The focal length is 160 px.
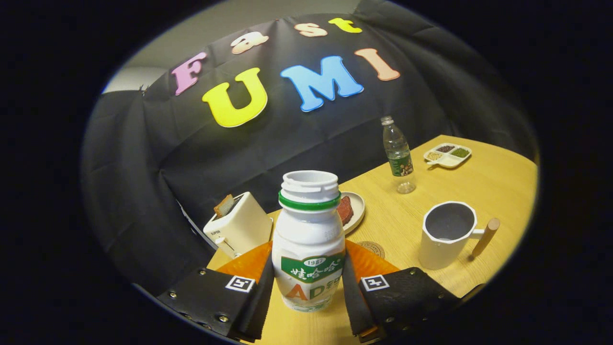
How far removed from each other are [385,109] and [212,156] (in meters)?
0.859

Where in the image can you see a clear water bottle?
(398, 155)

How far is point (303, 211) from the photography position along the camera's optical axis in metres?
0.090

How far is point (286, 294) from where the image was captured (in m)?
0.105

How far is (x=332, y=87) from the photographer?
1.967 feet

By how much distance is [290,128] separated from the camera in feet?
2.043

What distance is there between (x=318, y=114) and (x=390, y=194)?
18.54 inches

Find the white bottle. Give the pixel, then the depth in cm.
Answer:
[309,239], 9.1 cm

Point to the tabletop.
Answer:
[479,177]

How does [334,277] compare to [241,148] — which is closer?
[334,277]

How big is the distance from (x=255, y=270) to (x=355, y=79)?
0.845m

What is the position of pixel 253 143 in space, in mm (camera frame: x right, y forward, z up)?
(-243, 618, 173)

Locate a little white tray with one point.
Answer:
(448, 155)

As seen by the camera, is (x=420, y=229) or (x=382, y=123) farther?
(x=382, y=123)

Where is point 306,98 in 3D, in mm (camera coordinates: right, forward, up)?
(-17, 602, 397)

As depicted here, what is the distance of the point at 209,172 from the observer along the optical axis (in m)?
0.620

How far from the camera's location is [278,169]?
0.656m

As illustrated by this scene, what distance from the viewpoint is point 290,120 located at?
0.615 m

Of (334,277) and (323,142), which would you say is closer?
(334,277)

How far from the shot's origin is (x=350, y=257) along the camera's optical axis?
4.06 inches

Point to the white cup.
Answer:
(448, 235)

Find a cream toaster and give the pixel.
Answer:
(237, 225)

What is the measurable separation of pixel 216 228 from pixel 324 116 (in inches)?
24.12
